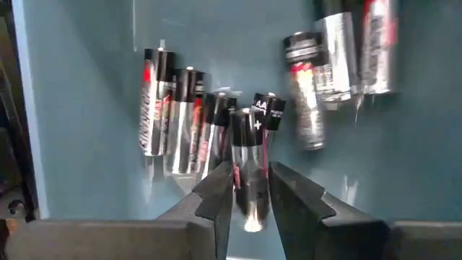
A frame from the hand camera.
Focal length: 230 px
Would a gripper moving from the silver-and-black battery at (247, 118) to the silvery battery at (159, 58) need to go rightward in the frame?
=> No
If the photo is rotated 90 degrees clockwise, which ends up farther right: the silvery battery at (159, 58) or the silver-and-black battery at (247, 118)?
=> The silvery battery
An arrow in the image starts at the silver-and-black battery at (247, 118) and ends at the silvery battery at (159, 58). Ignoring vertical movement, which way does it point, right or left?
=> Left
